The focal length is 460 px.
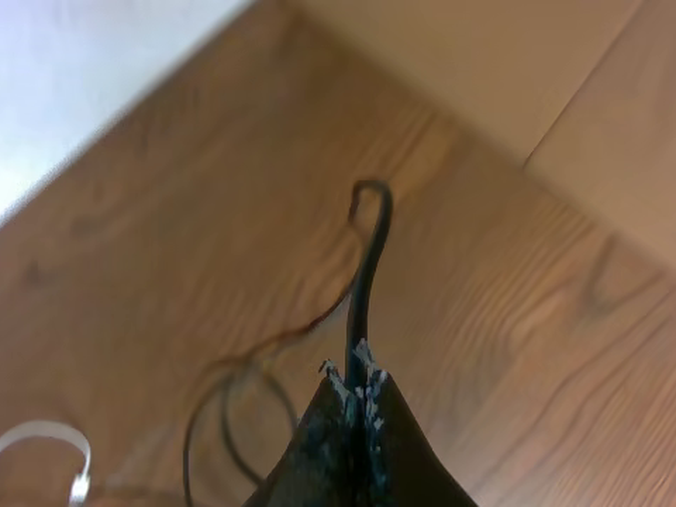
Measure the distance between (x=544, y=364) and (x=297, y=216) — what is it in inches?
11.88

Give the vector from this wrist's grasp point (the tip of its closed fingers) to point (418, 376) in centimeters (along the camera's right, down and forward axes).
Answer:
(8.0, 9.0, 36.5)

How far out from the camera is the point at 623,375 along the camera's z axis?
44.7cm

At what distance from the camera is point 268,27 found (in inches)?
22.99

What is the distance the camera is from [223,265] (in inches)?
19.85

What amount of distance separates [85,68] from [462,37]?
0.392 m

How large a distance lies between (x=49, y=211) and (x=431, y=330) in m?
0.453

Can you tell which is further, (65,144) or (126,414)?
(65,144)

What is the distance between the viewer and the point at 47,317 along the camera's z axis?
0.500 metres

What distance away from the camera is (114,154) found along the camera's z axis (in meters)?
0.548

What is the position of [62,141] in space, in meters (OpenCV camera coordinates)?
(-0.315, -0.128, 0.528)

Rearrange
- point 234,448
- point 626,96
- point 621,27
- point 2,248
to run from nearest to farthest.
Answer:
point 621,27
point 626,96
point 234,448
point 2,248

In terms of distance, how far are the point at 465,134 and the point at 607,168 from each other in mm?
161

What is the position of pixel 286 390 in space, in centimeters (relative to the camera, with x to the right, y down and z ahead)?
(-5.2, 13.9, 46.5)

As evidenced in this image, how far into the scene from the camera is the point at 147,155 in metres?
0.545

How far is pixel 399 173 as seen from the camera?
0.520 meters

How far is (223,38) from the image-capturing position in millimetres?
583

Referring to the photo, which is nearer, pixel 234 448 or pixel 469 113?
pixel 234 448

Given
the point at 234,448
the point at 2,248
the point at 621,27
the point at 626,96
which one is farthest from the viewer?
the point at 2,248

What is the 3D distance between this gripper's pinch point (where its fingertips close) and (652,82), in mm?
357

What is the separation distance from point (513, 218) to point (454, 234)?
0.068 m

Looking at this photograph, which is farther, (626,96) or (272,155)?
(272,155)

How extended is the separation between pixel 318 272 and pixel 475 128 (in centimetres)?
24.4

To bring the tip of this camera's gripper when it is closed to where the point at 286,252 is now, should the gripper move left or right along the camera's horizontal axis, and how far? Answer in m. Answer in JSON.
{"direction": "left", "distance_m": 0.058}

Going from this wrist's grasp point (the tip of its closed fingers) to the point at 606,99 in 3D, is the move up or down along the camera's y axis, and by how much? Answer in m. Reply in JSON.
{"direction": "up", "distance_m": 0.160}

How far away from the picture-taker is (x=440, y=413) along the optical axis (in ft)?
1.475

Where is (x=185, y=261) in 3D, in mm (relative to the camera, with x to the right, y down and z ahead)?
(-168, 9, 508)
